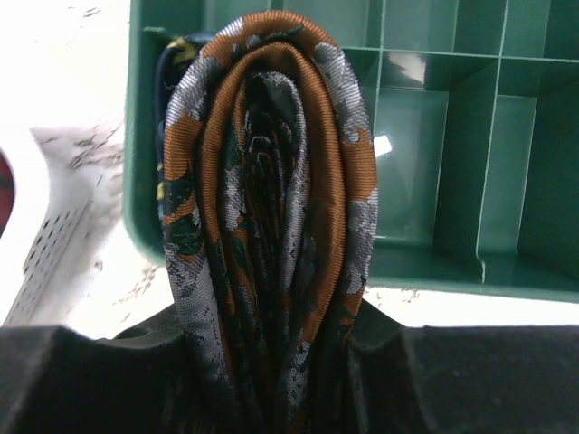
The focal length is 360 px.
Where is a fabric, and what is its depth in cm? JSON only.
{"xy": [270, 219], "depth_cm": 8.0}
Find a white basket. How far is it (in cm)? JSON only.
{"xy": [51, 194], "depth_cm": 16.6}
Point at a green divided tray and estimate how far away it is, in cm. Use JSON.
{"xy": [469, 81], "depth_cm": 21.1}
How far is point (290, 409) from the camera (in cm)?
6.9
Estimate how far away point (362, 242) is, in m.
0.065
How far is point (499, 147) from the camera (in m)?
0.242
